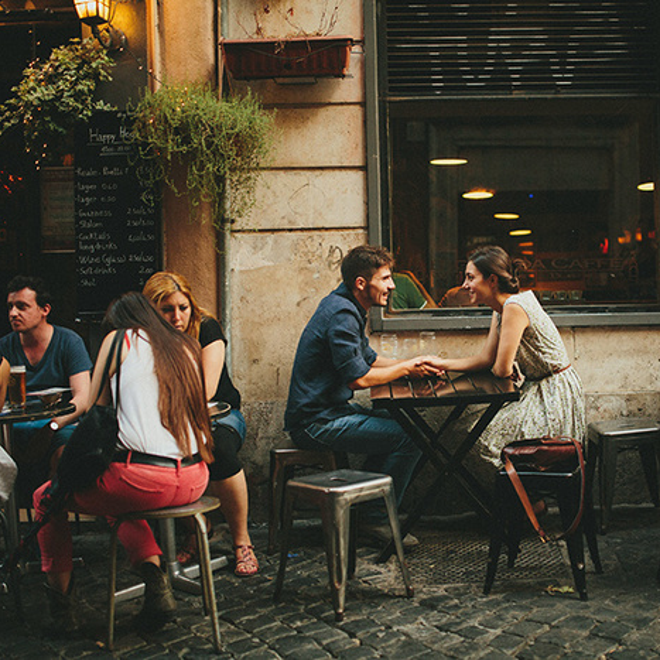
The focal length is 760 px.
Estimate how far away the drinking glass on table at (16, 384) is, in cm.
393.6
